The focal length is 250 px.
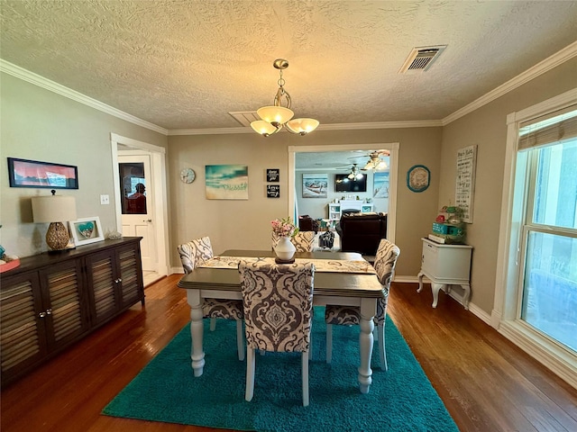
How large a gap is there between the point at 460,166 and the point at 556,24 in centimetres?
177

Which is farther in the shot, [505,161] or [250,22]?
[505,161]

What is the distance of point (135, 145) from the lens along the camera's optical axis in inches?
133

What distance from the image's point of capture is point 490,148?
262 centimetres

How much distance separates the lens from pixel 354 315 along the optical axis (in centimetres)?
186

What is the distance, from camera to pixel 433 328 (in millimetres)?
2514

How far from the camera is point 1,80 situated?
1958 millimetres

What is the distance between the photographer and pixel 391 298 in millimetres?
3264

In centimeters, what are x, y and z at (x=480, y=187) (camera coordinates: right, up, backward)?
(215, 32, -276)

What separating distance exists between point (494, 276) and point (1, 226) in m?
4.45

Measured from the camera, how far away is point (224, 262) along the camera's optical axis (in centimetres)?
229

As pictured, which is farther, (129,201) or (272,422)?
(129,201)

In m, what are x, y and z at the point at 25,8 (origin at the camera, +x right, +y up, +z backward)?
(-1.47, 1.16, -1.38)

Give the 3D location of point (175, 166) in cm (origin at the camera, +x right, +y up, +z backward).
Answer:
(-187, 83, -409)

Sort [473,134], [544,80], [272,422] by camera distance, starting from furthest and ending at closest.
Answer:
1. [473,134]
2. [544,80]
3. [272,422]

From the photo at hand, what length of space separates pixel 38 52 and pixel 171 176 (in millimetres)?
2360

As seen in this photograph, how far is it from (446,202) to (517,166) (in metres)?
1.20

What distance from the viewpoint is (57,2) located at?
135 cm

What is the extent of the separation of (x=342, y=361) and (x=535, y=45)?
274 cm

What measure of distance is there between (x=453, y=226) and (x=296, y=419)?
9.09 ft

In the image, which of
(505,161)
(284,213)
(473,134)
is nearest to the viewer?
(505,161)

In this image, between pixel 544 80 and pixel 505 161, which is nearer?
pixel 544 80

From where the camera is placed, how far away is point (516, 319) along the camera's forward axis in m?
2.40
